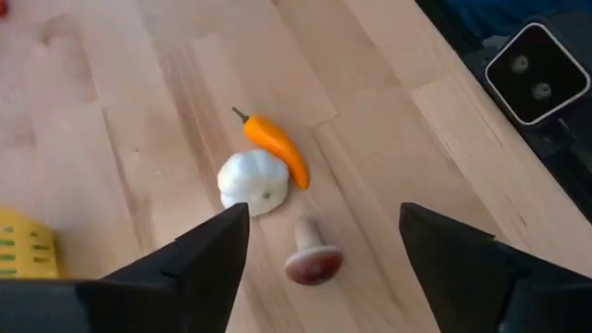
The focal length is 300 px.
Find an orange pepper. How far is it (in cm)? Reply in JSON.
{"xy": [264, 133], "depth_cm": 17.4}
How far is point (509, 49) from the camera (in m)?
0.159
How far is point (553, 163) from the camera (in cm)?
17.1
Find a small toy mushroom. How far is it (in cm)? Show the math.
Pixel: (313, 264)
Edges: (297, 248), (342, 260)
Apparent size = √((342 - 297)² + (260 - 248)²) = 47 px
True size ≈ 2.2 cm
Distance = focal length · true size / apparent size = 300 · 2.2 / 47 = 14.0 cm
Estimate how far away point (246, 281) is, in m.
0.162
